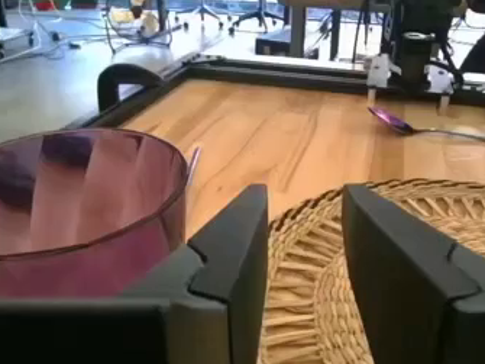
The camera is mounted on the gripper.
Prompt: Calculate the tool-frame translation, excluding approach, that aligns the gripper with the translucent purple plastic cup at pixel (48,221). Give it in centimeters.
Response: Shift 10.3 centimeters to the left and 5.1 centimeters down.

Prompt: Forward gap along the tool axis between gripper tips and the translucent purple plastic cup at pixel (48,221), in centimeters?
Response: 7.7 centimeters along the approach axis.

